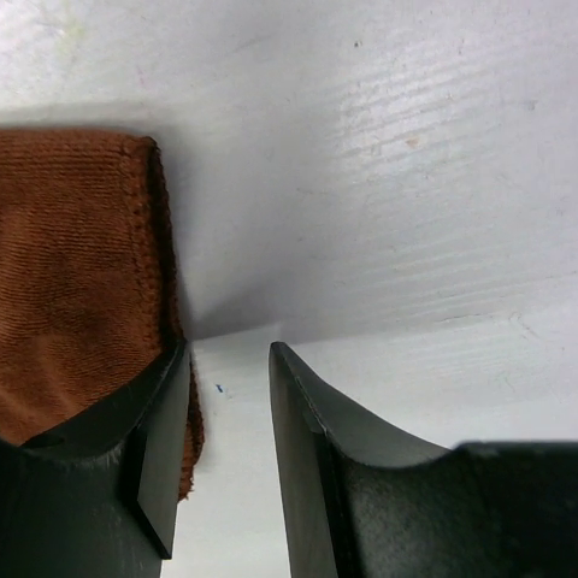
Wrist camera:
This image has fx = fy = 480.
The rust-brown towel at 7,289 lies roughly 70mm from the fingertips.
